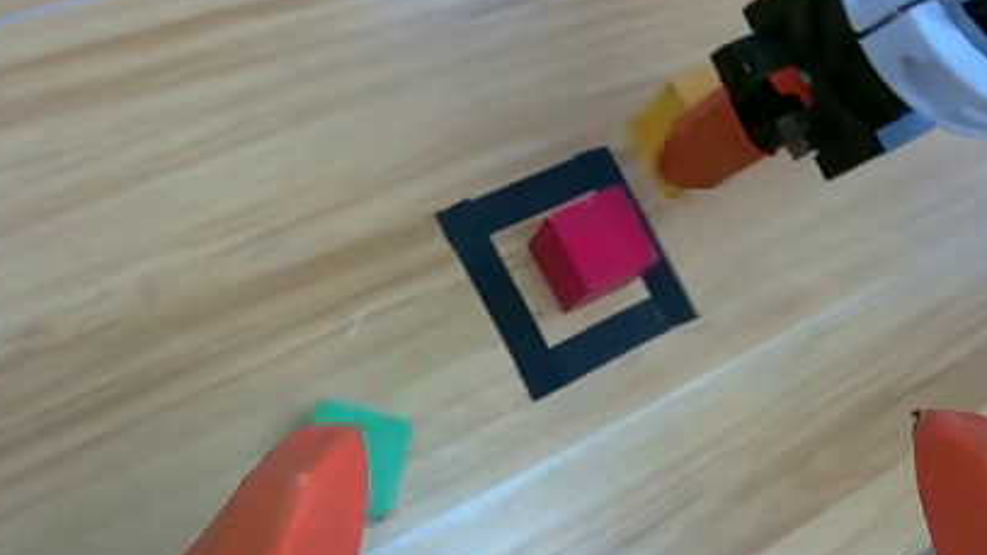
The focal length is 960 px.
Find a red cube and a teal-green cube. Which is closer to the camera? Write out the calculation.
Red cube: pixel (595, 248), depth ≈ 44.2 cm
Teal-green cube: pixel (389, 435), depth ≈ 39.5 cm
Comparison: 39.5 < 44.2
Closer: teal-green cube
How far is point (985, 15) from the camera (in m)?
0.26
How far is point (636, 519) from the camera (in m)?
0.46
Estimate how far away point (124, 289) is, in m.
0.41
